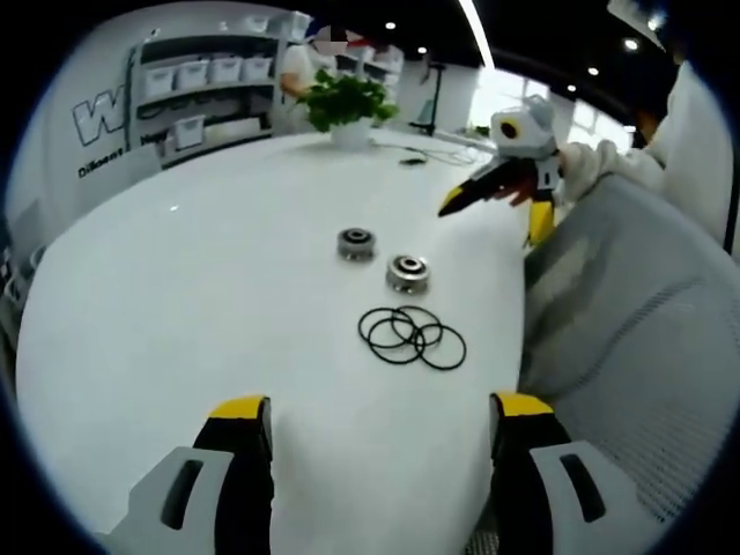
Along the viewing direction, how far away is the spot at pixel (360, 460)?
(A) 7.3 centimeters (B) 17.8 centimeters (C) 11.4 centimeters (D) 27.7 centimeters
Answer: C
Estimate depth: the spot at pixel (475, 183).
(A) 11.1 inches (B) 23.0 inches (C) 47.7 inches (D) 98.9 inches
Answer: A
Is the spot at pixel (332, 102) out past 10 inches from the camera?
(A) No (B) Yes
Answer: B
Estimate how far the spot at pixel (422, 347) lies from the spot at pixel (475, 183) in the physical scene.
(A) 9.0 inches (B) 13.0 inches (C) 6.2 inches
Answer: A
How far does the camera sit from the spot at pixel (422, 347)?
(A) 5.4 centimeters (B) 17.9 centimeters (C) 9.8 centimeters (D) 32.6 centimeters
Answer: B
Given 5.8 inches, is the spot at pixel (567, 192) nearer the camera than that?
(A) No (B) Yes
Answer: A
